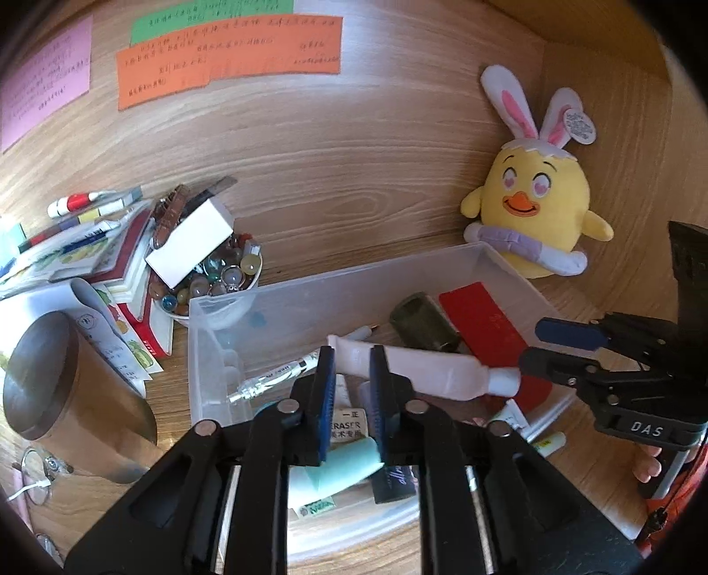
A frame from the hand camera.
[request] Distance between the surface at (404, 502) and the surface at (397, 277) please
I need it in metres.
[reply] 0.170 m.
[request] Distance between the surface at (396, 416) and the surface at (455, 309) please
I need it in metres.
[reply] 0.169 m.
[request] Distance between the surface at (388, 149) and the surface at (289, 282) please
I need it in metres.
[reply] 0.191 m.
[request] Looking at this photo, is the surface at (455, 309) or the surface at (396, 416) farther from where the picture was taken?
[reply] The surface at (455, 309).
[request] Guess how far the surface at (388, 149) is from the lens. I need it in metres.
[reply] 0.272 m.
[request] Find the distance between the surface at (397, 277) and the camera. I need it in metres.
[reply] 0.218 m.
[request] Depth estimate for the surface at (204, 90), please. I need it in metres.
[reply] 0.162 m.
